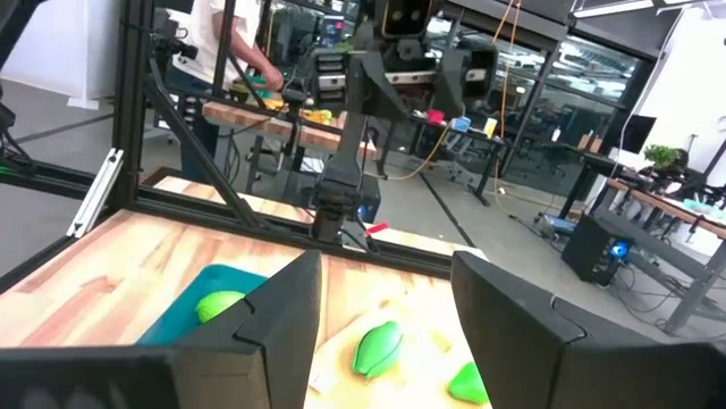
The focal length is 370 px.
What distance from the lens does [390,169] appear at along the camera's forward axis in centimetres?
463.3

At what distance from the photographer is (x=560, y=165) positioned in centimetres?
482.1

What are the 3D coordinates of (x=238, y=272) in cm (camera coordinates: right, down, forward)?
(-15.4, 8.7, 46.5)

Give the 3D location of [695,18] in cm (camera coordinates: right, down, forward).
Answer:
(368.6, -202.7, 405.1)

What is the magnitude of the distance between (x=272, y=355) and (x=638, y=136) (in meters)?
4.322

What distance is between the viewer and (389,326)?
0.476m

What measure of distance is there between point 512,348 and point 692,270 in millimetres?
3528

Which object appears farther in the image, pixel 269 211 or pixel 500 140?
pixel 500 140

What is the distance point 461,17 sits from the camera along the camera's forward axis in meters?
4.349

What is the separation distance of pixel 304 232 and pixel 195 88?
4.228 ft

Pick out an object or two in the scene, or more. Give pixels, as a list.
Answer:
- person (205, 36)

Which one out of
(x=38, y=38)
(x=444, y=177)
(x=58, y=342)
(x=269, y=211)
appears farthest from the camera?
(x=444, y=177)

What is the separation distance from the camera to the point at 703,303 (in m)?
2.828

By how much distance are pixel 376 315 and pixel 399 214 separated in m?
2.801

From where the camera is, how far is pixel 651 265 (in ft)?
10.134

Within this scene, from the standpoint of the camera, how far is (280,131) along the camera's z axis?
1.609 m

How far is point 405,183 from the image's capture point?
4.309m

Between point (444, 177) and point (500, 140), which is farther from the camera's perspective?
point (444, 177)
